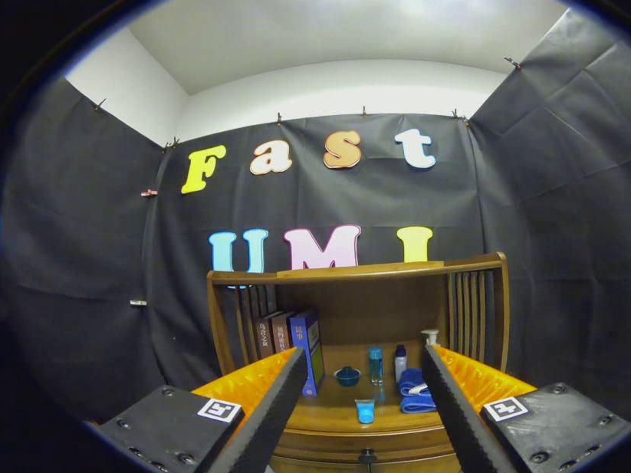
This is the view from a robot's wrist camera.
Along the camera's viewing axis, the small translucent blue cup at (365, 411) is 43.4 cm out.
Along the camera's viewing axis, the slatted wooden back rail at (475, 308) is 49.8 cm out.
Along the camera's viewing axis, the wooden countertop at (330, 415) is 45.0 cm out.
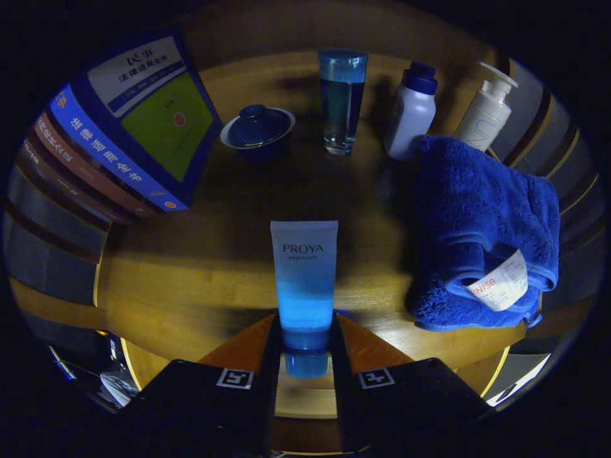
Along the camera's viewing axis, the blue tube at (304, 286) is 10.4 cm out.
Along the camera's viewing axis, the spot at (226, 353) is 7.7 cm out.
Along the camera's viewing axis, the spot at (349, 353) is 7.9 cm out.
